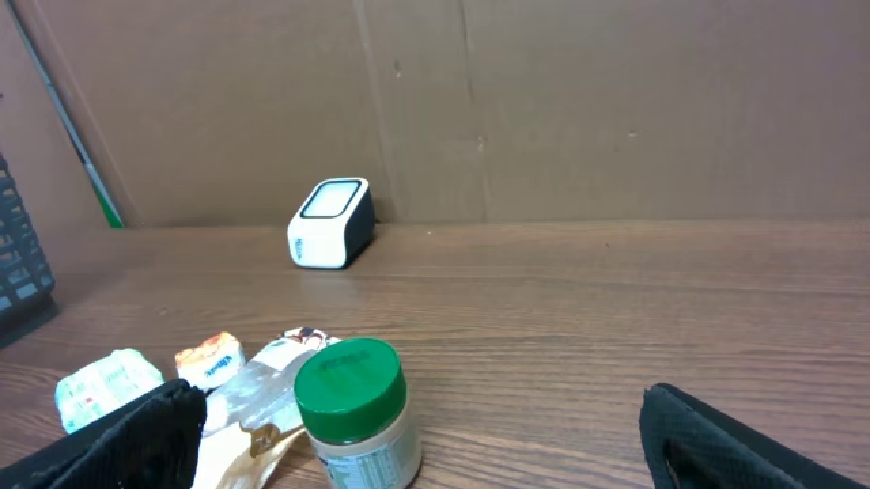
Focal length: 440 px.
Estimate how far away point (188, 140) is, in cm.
78.5
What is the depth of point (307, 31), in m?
0.618
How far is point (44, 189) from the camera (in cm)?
87.9
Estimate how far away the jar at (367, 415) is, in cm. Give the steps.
Real span ≈ 6.0 cm
Edges: (307, 431), (408, 405)
Apparent span = √((408 - 307)² + (431 - 405)²) = 104 px
Distance = focal length × real span / apparent span = 440 × 6.0 / 104 = 25.4 cm
